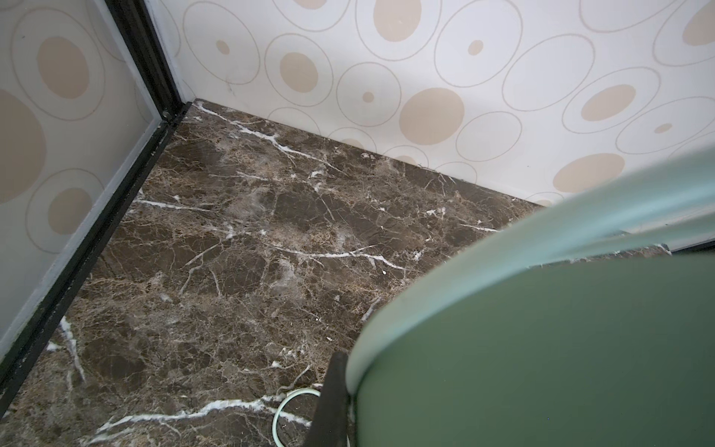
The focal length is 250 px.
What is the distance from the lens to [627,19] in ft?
0.94

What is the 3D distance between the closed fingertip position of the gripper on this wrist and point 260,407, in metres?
0.25

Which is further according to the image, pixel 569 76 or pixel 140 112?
pixel 140 112

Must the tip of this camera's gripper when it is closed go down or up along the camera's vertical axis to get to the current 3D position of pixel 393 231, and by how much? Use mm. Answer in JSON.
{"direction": "up", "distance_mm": 39}

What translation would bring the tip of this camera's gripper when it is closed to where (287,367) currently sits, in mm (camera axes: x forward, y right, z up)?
(207, -80, -110)

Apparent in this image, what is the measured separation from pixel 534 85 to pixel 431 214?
23.0 centimetres

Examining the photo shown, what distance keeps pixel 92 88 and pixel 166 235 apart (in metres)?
0.20

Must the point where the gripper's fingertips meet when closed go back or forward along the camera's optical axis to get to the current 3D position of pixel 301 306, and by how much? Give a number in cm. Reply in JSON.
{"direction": "forward", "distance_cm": 24.0}

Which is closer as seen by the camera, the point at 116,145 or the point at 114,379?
the point at 114,379

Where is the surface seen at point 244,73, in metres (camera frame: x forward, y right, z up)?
(0.393, -0.174, 0.221)

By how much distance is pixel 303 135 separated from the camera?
1.494 ft

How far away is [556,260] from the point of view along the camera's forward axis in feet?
0.21

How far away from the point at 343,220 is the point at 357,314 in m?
0.14

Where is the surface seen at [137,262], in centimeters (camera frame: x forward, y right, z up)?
(30.5, -26.4, -4.3)

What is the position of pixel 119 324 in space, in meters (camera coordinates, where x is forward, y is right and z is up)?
(0.276, -0.259, -0.104)

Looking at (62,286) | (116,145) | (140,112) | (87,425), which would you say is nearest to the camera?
(87,425)

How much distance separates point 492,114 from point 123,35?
0.54 meters

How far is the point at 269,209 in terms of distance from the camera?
37.9 cm

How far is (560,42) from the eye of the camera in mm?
312

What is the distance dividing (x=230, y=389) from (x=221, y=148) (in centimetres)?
31.9

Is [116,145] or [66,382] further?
[116,145]

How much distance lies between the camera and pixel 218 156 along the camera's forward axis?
15.43 inches

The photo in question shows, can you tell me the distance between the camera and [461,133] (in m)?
0.44

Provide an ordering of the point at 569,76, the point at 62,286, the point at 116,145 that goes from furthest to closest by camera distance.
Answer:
the point at 116,145
the point at 569,76
the point at 62,286

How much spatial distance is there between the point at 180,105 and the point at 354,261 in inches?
15.55

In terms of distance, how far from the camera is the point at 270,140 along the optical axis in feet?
1.42

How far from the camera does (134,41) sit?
1.105ft
